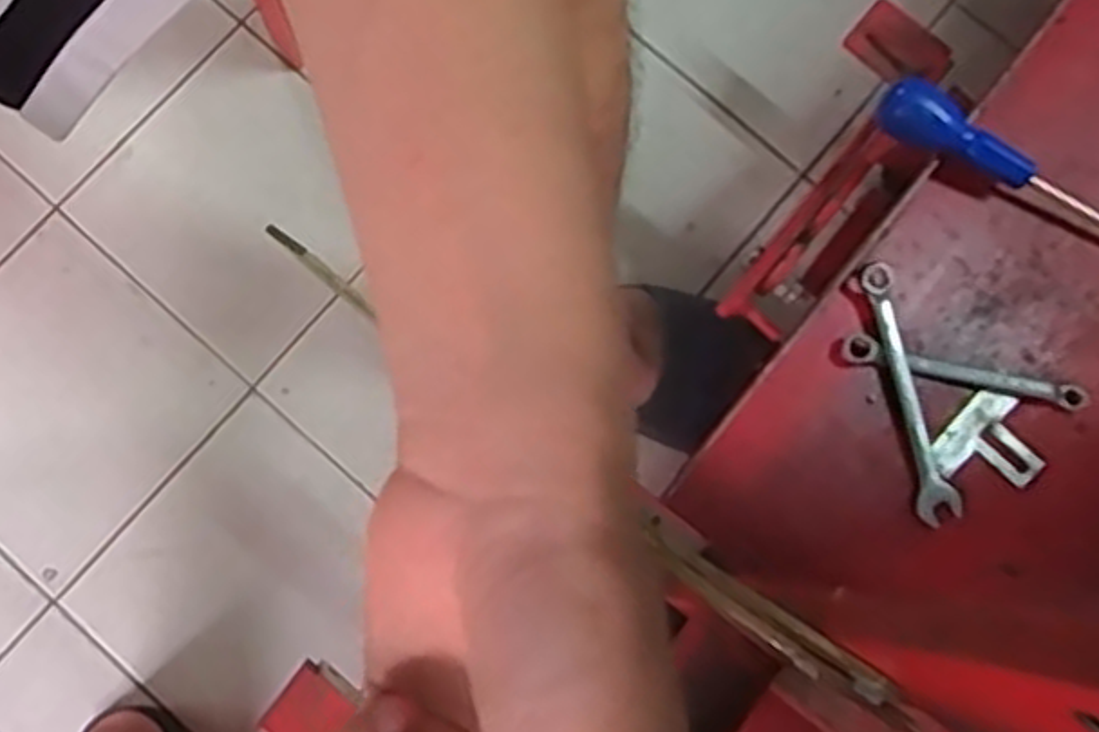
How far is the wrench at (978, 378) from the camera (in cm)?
61.4
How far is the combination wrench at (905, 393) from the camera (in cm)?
60.8
